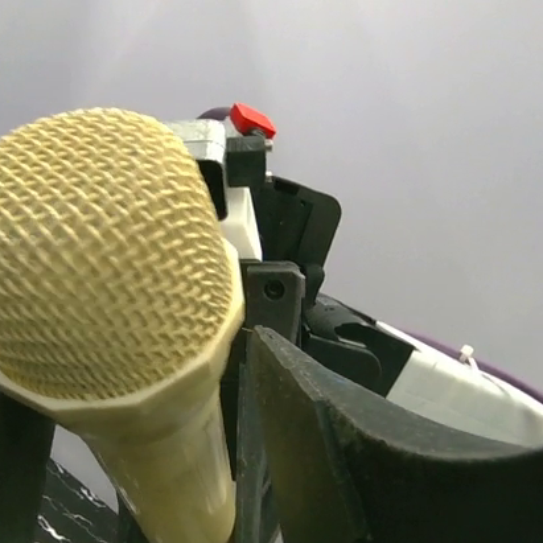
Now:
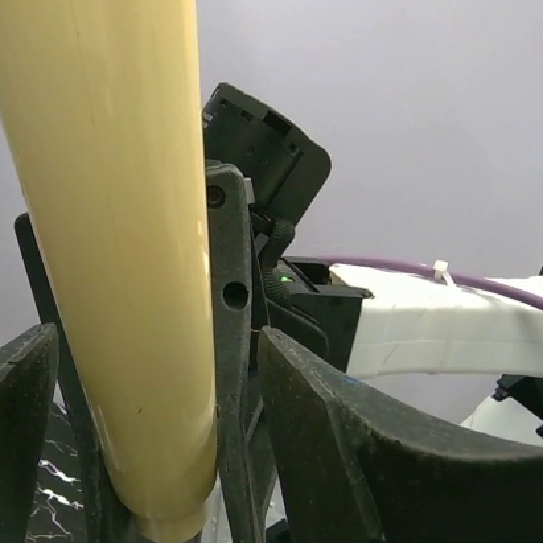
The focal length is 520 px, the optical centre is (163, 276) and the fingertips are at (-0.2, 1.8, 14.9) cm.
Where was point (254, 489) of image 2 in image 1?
[260, 533]
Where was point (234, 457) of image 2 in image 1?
[247, 504]
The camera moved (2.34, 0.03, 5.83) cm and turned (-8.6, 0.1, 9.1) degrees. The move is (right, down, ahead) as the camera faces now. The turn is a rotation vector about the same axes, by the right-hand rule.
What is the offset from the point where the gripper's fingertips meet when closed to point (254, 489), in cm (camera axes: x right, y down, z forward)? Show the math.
Same point in image 1: (260, 533)
Lens distortion: small
Without the rotation = (260, 533) rotated by (8.6, -0.1, -9.1) degrees = (285, 425)
Parallax in y = 425 - 489 = -64 px
Pixels from centre = 425 - 276 = 149 px
Depth = (focal length × move down - pixels from centre × move ahead) / parallax = (520 × 0.03 - 149 × 5.83) / (-64) = (15.6 - 868.67) / (-64) = -853.07 / (-64) = 13.3 cm
Right of the camera = (x - centre x) × depth / focal length = (254 - 163) × 13.3 / 520 = 2.3 cm
Down from the camera = (y - centre y) × depth / focal length = (489 - 276) × 13.3 / 520 = 5.4 cm
Offset = (right, down, depth) - fingertips = (2.3, 5.4, 13.3) - (-0.2, 1.8, 14.9) = (2.5, 3.6, -1.6) cm
Would closing now pinch that exact spot? maybe
